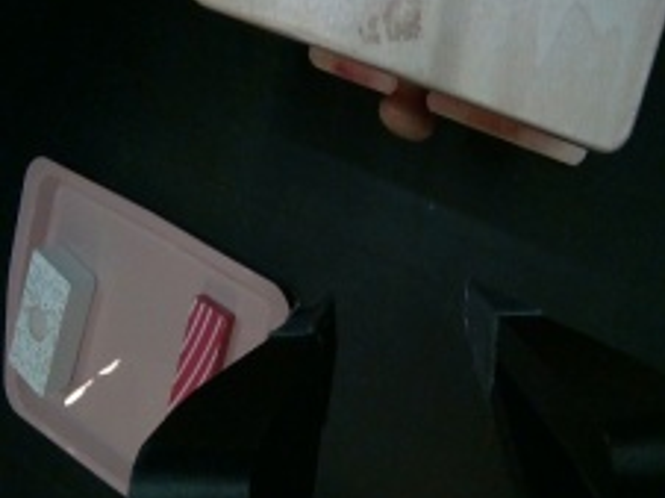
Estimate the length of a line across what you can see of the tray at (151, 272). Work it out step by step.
Actual size ≈ 16.9 cm
Edge pixels: (47, 436), (166, 226)
Size in pixels = √((166 − 47)² + (436 − 226)²) = 241 px
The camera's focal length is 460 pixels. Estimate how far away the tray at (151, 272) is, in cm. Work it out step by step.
Depth = focal length × actual size / size in pixels = 460 × 16.9 / 241 = 32.3 cm
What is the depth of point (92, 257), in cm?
31.7
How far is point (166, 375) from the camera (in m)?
0.30
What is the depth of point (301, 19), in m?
0.14
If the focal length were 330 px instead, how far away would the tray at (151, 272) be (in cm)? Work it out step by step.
Depth = focal length × actual size / size in pixels = 330 × 16.9 / 241 = 23.1 cm
